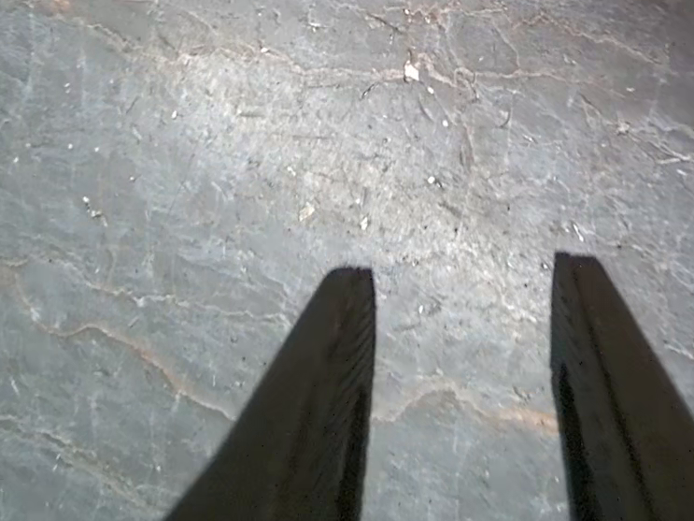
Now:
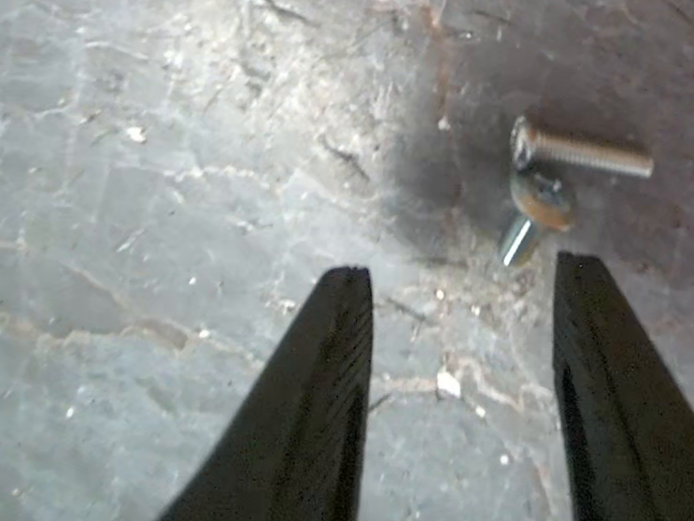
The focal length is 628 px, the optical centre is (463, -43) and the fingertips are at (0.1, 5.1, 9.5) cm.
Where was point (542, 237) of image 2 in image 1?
out of view
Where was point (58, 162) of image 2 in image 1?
out of view
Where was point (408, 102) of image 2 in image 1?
out of view
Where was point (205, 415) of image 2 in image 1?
[260, 108]
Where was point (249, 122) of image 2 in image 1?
out of view
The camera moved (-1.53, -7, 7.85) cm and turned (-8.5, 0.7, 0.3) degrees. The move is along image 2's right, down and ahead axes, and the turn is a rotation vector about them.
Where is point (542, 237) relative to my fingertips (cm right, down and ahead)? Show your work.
Match in image 1: out of view, so can't triangulate
Depth by eye ≈ 10.9 cm
Right of the camera ≈ 1.4 cm
Down from the camera ≈ 4.5 cm
From the fingertips = (right, down, depth) - fingertips = (1.4, 4.5, 10.9) - (0.1, 5.1, 9.5) = (1.3, -0.6, 1.4) cm
Between the fingers? maybe
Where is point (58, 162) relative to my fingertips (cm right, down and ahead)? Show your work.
Match in image 1: out of view, so can't triangulate
Depth by eye ≈ 11.8 cm
Right of the camera ≈ -7.6 cm
Down from the camera ≈ 3.6 cm
From the fingertips = (right, down, depth) - fingertips = (-7.6, 3.6, 11.8) - (0.1, 5.1, 9.5) = (-7.7, -1.5, 2.3) cm
Between the fingers? no
